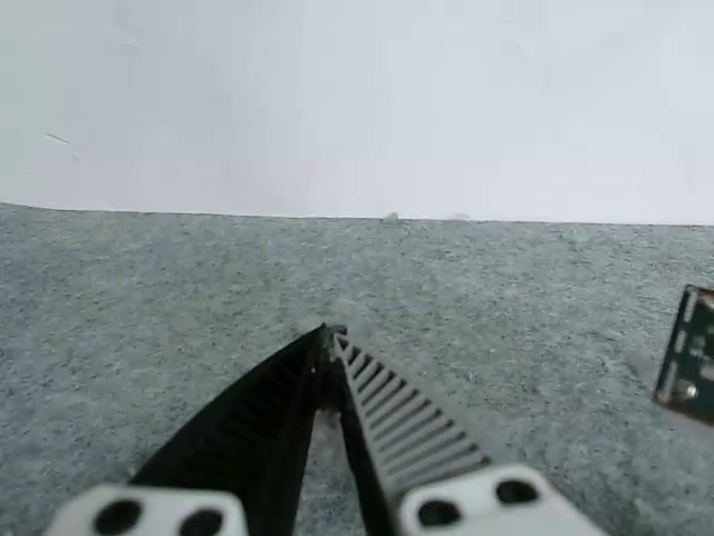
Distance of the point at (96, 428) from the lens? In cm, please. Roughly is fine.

about 27 centimetres

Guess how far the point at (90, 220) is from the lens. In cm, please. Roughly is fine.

about 48 centimetres

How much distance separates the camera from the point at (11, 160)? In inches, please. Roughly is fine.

about 19 inches

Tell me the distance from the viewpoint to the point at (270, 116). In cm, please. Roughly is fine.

about 43 centimetres

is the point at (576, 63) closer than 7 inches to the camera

no

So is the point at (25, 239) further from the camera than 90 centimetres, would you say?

no

